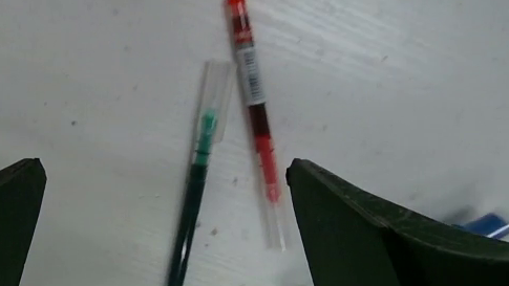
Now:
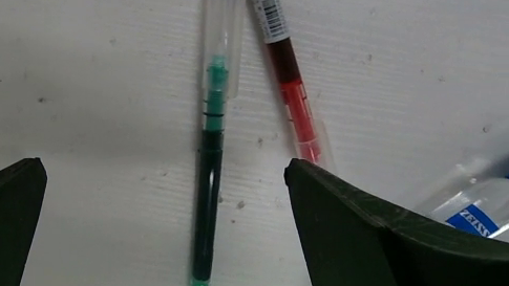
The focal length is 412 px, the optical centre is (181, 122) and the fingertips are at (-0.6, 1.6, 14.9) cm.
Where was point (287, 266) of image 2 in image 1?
out of view
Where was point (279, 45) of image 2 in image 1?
[257, 107]
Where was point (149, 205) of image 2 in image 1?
[140, 222]
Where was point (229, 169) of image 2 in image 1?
[208, 199]
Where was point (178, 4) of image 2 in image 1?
[187, 68]
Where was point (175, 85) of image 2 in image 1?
[176, 127]
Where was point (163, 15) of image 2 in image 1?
[175, 74]
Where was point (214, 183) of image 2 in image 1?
[195, 208]
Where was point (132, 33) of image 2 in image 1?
[151, 83]
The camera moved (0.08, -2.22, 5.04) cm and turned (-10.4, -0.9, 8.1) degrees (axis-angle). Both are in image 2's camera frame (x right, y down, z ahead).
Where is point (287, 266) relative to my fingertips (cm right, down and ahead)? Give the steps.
Match in image 1: out of view, so can't triangulate
Estimated depth ≈ 19.6 cm
Right of the camera = (x - centre x) * depth / focal length = (287 - 181) * 19.6 / 412 = 5.0 cm
Down from the camera = (y - centre y) * depth / focal length = (266 - 122) * 19.6 / 412 = 6.9 cm
Offset = (right, down, depth) - fingertips = (5.0, 6.9, 19.6) - (-0.6, 1.6, 14.9) = (5.6, 5.3, 4.7) cm
Between the fingers? no
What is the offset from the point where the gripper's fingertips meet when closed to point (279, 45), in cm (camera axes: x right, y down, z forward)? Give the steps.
Match in image 1: (257, 107)
Lens distortion: small
Corrected for the turn = (257, 107) rotated by (10.4, 0.9, -8.1) degrees = (257, 19)
Parallax in y = 19 - 45 = -26 px
Pixels from centre = 19 - 122 = -103 px
Depth = (focal length * move down - pixels from centre * move ahead) / parallax = (412 * (-2.22) - (-103) * 5.04) / (-26) = (-914.64 - (-519.12)) / (-26) = -395.52 / (-26) = 15.2 cm
Right of the camera = (x - centre x) * depth / focal length = (279 - 181) * 15.2 / 412 = 3.6 cm
Down from the camera = (y - centre y) * depth / focal length = (45 - 122) * 15.2 / 412 = -2.8 cm
Offset = (right, down, depth) - fingertips = (3.6, -2.8, 15.2) - (-0.6, 1.6, 14.9) = (4.2, -4.4, 0.3) cm
Between the fingers? no
